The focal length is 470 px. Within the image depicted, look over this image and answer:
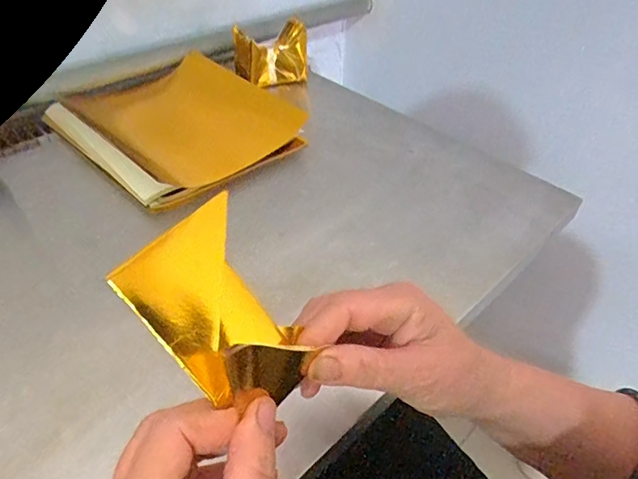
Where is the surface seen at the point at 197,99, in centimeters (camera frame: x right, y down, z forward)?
(-15.7, -18.2, 60.5)

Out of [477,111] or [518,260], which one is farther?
[477,111]

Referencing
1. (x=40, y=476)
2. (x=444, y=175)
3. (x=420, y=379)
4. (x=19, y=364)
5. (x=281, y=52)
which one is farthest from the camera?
(x=281, y=52)

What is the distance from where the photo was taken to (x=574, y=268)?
815mm

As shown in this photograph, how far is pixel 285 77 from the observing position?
67.6 cm

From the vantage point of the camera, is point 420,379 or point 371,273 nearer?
point 420,379

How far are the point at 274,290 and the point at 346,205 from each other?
0.14m

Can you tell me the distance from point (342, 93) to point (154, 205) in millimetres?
349

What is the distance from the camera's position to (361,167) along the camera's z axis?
55.1 cm

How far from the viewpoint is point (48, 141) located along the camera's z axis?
583 millimetres

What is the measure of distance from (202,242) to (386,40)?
0.81 m

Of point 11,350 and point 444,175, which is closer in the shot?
point 11,350

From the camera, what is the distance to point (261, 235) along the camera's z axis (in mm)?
456

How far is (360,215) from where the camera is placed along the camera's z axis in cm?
48.9

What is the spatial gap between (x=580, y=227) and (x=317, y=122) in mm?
498

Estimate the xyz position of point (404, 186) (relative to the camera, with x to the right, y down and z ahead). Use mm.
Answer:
(96, -59, 524)

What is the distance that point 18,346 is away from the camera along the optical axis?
35.2 cm

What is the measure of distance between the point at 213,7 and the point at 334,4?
0.28 meters

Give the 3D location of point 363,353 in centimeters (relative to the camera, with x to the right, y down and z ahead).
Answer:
(2.3, 5.8, 23.8)

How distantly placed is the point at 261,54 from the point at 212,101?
11.9 cm

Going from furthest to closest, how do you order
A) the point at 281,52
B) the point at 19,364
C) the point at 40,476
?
the point at 281,52, the point at 19,364, the point at 40,476

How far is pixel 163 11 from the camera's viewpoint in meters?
0.70

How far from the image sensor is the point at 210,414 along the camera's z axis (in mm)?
205
